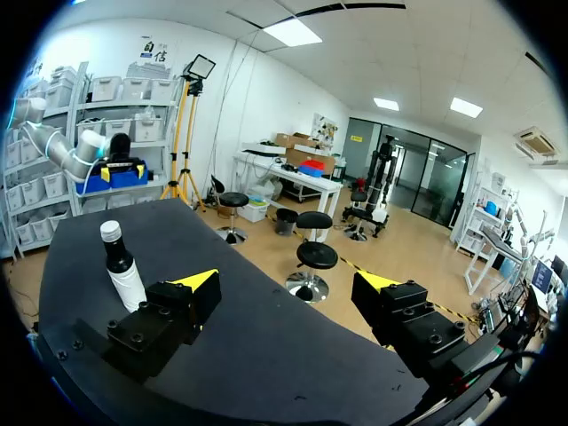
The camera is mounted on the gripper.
**Is the spot at x=256, y=185 in excess of 1.9 m from the lens?
[a] No
[b] Yes**
b

**distance the spot at x=255, y=295 and the spot at x=396, y=262
[a] 2.25 m
[b] 1.29 m**
a

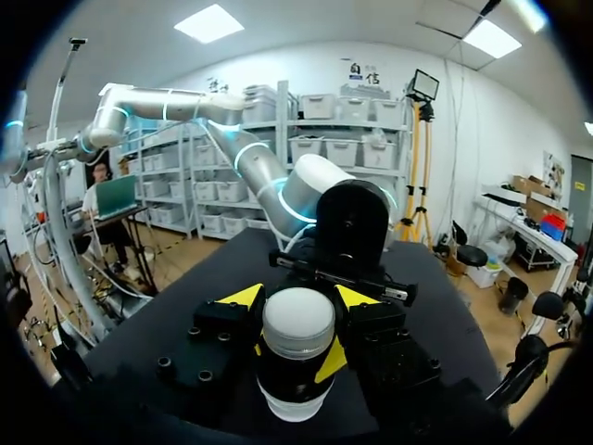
**Is the spot at x=223, y=152 in excess of 1 m from the lens?
[a] Yes
[b] No**
b

**distance the spot at x=322, y=223 and the spot at x=460, y=171
[a] 1.17 m
[b] 2.50 m**
b

